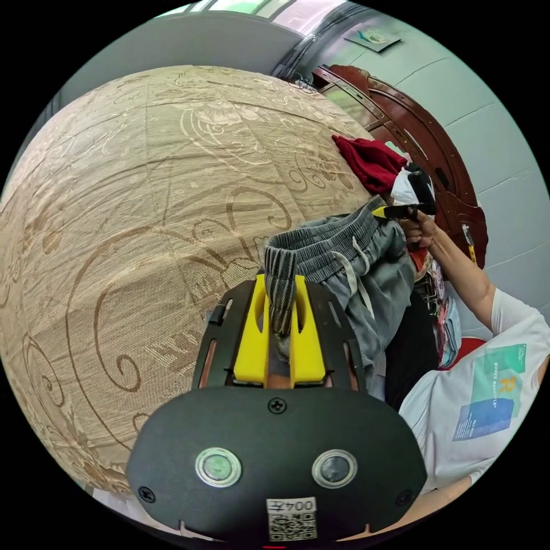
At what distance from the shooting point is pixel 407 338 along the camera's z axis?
44.2cm

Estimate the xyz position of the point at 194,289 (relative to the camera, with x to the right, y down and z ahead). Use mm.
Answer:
(-107, 13, 196)

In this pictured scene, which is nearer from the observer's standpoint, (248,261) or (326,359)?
(326,359)

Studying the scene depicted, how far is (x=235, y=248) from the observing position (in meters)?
0.236

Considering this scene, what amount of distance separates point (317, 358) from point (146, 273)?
218mm

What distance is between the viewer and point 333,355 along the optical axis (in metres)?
0.068

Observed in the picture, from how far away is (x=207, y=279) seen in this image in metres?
0.207

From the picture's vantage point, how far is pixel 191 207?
0.217 meters

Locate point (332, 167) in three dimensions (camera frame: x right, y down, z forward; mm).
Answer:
(195, -390, 461)

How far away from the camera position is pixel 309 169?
0.392 meters

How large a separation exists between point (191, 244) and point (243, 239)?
7.9 cm

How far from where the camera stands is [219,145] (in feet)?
0.885

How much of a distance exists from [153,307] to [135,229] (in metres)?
0.116

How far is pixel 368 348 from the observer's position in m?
0.251

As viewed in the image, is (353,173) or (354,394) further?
(353,173)

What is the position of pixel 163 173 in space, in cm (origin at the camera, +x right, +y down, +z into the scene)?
(-19.5, -18.4, 20.3)

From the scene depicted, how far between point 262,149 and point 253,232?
0.236m

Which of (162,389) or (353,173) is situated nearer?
(162,389)

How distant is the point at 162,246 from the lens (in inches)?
7.36

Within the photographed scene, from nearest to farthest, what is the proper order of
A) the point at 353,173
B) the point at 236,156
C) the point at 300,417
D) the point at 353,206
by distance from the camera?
the point at 300,417
the point at 236,156
the point at 353,206
the point at 353,173

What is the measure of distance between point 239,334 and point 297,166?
449 millimetres

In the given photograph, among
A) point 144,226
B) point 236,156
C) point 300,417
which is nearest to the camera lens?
point 300,417

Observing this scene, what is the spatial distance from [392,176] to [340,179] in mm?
282
